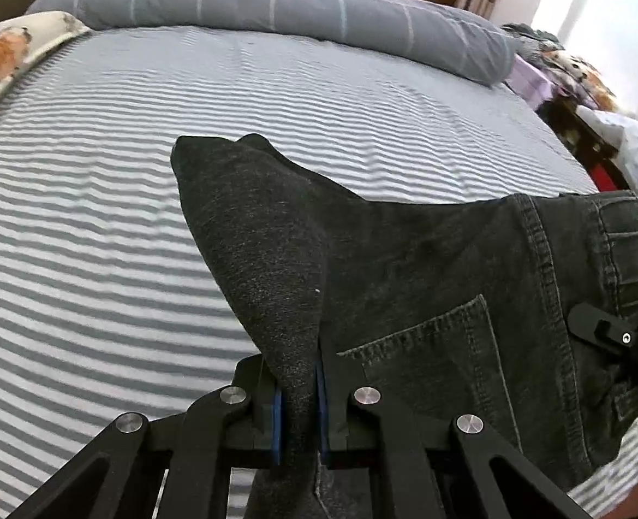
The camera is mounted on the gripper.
> How far away does the rolled grey quilt at pixel (285, 9) sit from the point where this was shot?
roughly 0.683 metres
> Depth reading at the striped bed at pixel (78, 211)?
roughly 0.262 metres
> What's the camera's distance to the spot at (96, 145)?
roughly 0.318 metres
> Answer this for the image: the spot at (121, 165) closer to the camera than the spot at (273, 66)? (yes/no)
yes
> How much distance separates the camera from the spot at (260, 219)?
roughly 0.113 metres
> Relative to the camera, is the spot at (299, 383) nearer than the spot at (330, 141)? (yes/no)
yes
> Camera-to-spot at (91, 22) range?
roughly 0.565 metres
